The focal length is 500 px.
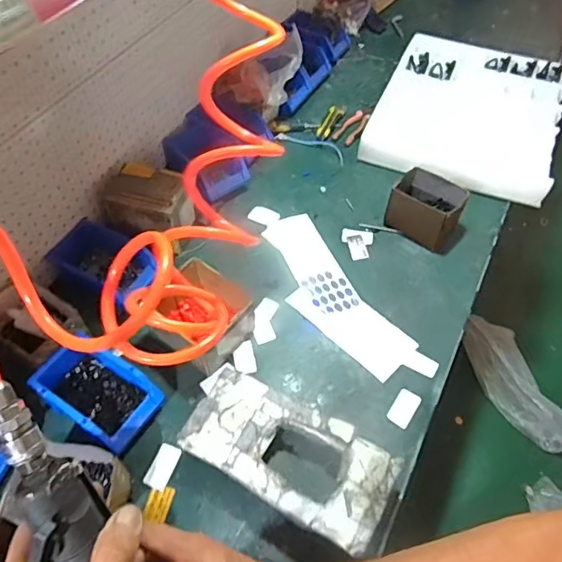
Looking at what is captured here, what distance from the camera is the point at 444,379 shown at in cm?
90.0

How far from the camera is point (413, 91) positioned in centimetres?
136.0

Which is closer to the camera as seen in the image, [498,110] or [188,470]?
[188,470]

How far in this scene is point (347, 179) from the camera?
3.872 ft

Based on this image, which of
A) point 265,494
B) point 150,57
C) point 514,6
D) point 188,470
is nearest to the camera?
point 265,494

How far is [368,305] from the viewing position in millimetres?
985

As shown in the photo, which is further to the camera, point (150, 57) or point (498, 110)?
point (498, 110)

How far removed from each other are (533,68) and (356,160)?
2.072 ft

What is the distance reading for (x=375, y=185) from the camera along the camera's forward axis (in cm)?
116.2

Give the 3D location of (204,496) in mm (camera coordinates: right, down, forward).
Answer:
(-120, 335, 776)

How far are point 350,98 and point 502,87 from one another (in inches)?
16.07

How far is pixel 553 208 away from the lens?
2084mm

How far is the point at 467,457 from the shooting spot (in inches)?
60.01

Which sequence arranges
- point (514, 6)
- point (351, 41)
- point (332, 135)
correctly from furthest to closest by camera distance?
point (514, 6) → point (351, 41) → point (332, 135)

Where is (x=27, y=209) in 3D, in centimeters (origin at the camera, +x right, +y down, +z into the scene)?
(-44.1, -12.5, 86.6)

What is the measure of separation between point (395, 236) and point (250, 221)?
31.9 cm

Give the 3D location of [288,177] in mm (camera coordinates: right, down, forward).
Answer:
(17, -248, 1195)

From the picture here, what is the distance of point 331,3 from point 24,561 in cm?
167.1

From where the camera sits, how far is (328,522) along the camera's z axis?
0.69 m

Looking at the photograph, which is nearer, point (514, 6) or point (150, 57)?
point (150, 57)

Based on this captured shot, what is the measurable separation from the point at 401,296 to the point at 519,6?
4.188 ft

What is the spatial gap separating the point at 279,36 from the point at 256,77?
61.0cm

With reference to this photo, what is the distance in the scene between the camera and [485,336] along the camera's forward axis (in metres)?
1.63
